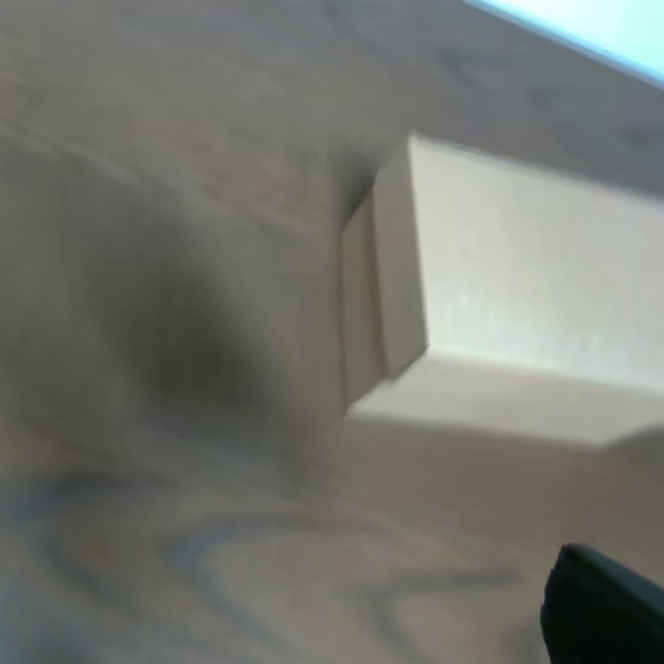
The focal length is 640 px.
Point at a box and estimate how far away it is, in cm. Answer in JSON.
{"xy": [531, 323], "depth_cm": 32.7}
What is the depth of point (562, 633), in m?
0.09
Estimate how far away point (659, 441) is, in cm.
45.5
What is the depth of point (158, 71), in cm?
46.0
